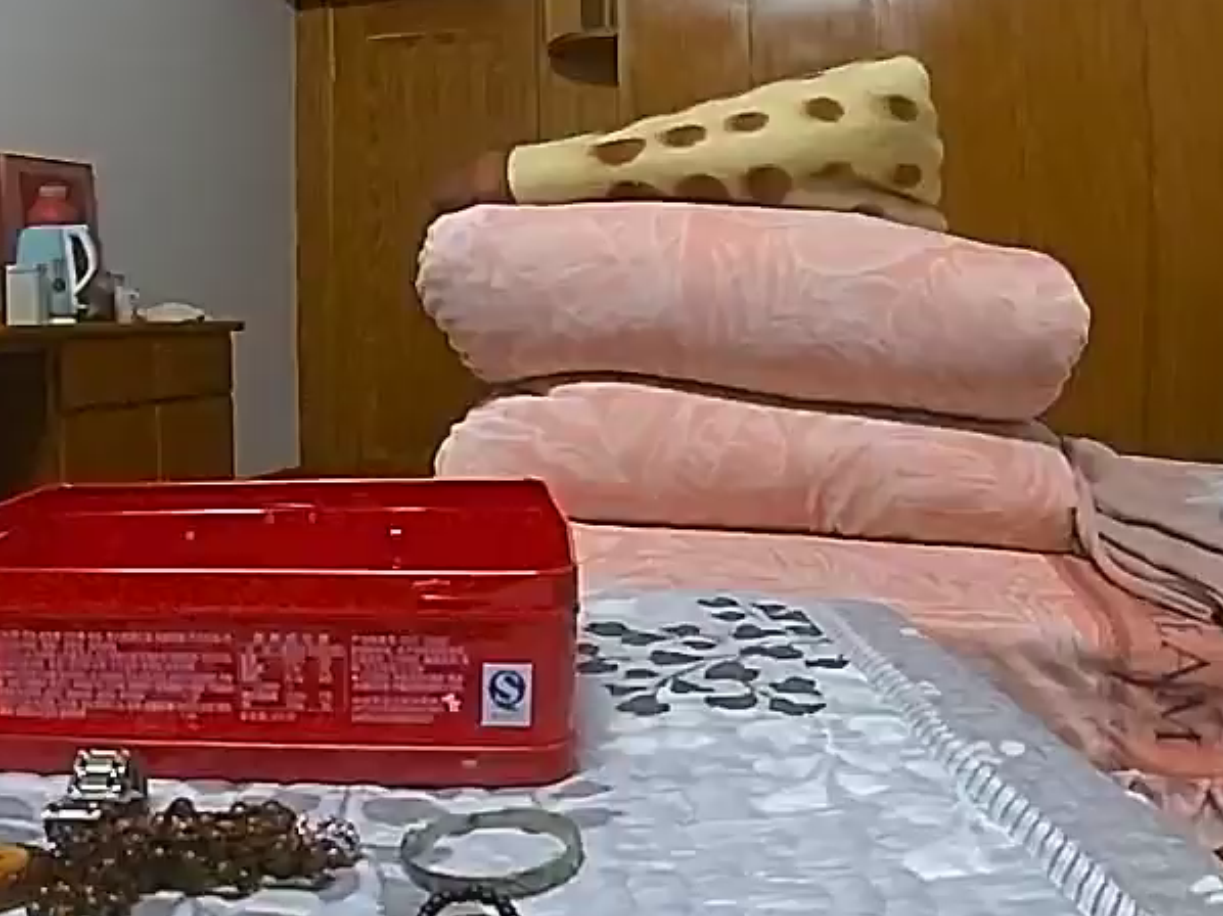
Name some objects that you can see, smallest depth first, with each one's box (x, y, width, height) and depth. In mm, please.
- pink folded blanket: [417, 202, 673, 219], 1072 mm
- pink folded blanket: [436, 382, 644, 170], 1165 mm

